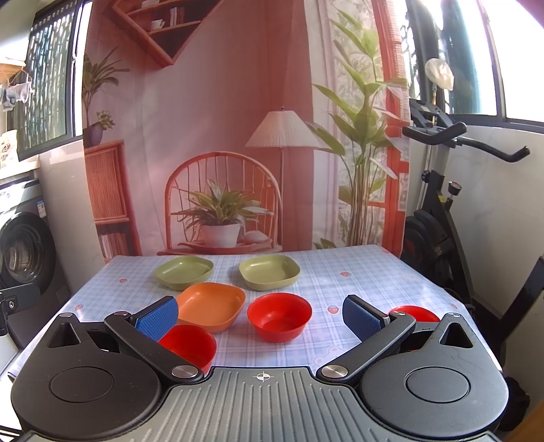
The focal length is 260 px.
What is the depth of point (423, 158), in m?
1.12
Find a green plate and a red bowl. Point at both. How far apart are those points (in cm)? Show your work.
Green plate: pixel (267, 272), depth ≈ 68.1 cm
Red bowl: pixel (278, 317), depth ≈ 49.6 cm
Offset across the image ≈ 6.9 cm
Depth offset = 68.1 − 49.6 = 18.5 cm
Distance = √(offset across the image² + depth offset²) = √(6.9² + 18.5²) = 19.7 cm
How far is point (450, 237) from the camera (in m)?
0.74
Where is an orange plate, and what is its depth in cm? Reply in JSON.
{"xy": [210, 306], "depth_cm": 54.2}
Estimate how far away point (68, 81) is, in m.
1.03
